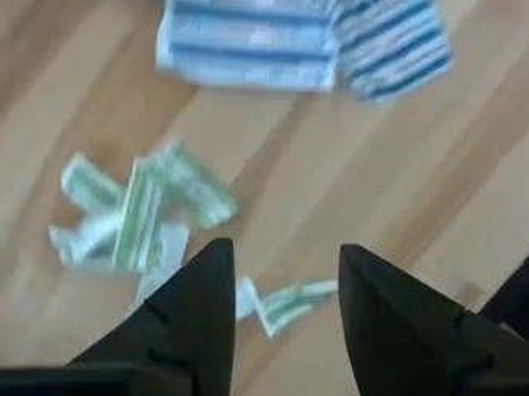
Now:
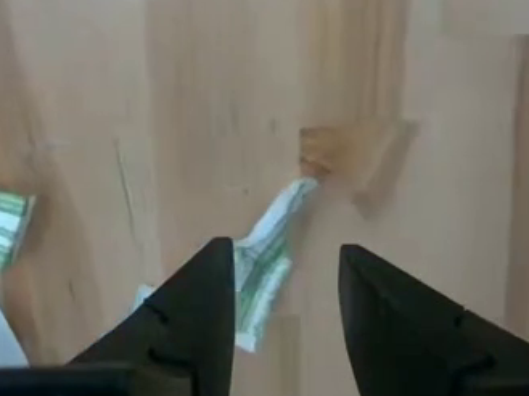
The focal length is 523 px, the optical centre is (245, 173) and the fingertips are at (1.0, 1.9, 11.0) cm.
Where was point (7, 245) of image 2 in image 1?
[215, 222]
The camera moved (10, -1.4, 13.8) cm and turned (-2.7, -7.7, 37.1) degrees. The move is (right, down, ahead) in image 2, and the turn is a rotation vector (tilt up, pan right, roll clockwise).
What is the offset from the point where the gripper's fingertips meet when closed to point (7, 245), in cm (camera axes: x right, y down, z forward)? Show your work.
In image 1: (215, 222)
Lens distortion: small
With the camera's turn undone = (215, 222) rotated by (2.7, 7.7, -37.1) degrees = (309, 185)
Shift in x = 309 - 7 = 302 px
Pixels from centre = 309 - 245 = 64 px
Depth = (focal length * move right - pixels from centre * move ahead) / shift = (523 * 10 - 64 * 13.8) / 302 = (5230 - 883.2) / 302 = 4346.8 / 302 = 14.4 cm
Right of the camera = (x - centre x) * depth / focal length = (7 - 245) * 14.4 / 523 = -6.6 cm
Down from the camera = (y - centre y) * depth / focal length = (245 - 173) * 14.4 / 523 = 2.0 cm
Offset = (right, down, depth) - fingertips = (-6.6, 2.0, 14.4) - (1.0, 1.9, 11.0) = (-7.6, 0.1, 3.4) cm
Would closing now pinch that exact spot? no
